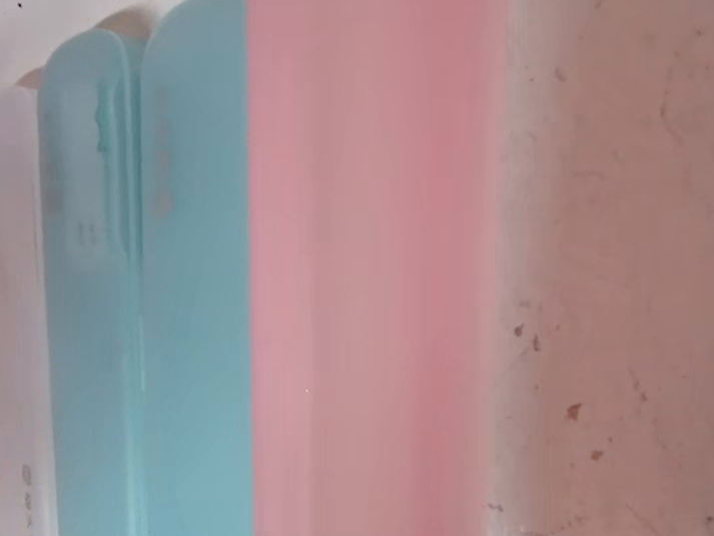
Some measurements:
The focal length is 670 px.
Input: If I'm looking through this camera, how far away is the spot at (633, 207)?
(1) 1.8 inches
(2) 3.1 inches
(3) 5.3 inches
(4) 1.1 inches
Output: 3
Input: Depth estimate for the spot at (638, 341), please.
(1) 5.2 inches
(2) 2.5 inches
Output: 1
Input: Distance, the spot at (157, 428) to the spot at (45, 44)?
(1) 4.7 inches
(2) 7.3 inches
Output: 2
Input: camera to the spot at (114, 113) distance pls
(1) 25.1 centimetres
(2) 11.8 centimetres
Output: 1
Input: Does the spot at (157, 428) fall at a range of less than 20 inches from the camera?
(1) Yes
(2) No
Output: 1
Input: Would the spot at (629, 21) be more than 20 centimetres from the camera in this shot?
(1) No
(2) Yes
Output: 1
